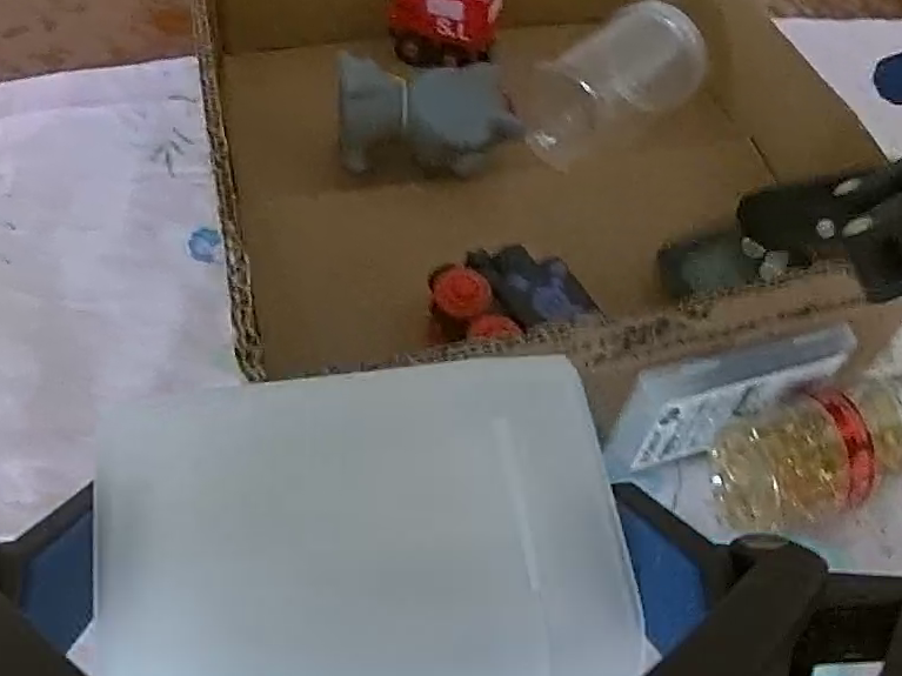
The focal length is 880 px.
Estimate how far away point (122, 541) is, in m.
0.122
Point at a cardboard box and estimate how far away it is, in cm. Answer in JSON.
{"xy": [334, 253], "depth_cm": 33.5}
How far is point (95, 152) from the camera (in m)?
0.389
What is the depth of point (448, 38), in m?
0.399
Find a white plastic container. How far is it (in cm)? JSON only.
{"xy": [400, 550], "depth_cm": 12.3}
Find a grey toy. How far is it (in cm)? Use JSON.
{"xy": [452, 114], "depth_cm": 33.6}
